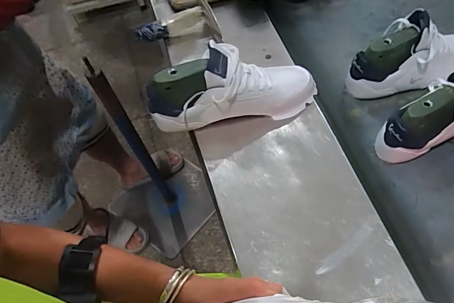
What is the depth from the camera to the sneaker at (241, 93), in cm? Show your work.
Edges: (146, 96), (312, 75)
Real size across the view ~ 29.6 cm
Apparent size = sqrt((312 - 146)**2 + (96 - 75)**2) = 167 px
Focal length ~ 340 px
Depth = focal length * real size / apparent size = 340 * 29.6 / 167 = 60.3 cm
